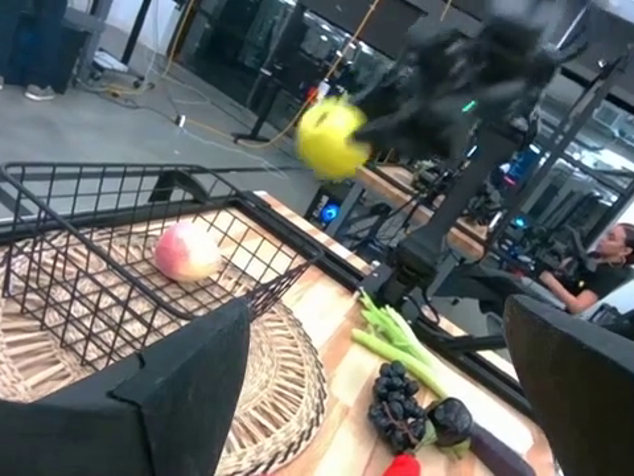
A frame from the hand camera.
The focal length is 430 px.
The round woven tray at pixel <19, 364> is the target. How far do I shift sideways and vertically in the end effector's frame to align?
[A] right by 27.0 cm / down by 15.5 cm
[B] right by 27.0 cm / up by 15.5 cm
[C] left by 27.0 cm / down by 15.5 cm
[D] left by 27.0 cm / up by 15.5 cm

C

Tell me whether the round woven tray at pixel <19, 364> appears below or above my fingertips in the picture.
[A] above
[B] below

B

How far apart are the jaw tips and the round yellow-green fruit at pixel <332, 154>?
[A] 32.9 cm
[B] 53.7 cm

A

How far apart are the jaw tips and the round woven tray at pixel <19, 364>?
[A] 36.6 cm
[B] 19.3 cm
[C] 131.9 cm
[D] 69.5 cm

A

